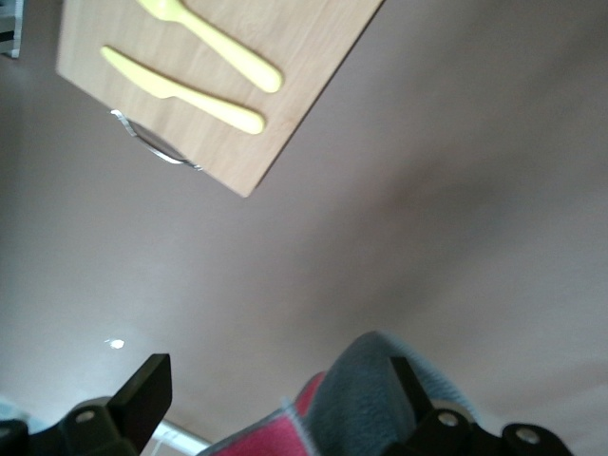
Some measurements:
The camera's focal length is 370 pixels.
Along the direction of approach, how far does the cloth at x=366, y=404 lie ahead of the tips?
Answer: 0.8 centimeters
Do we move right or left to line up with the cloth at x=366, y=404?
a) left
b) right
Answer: b
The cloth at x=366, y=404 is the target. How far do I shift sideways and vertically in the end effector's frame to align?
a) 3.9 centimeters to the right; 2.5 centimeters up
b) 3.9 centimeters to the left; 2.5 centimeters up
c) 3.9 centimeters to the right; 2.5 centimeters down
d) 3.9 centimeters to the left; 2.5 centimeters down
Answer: c
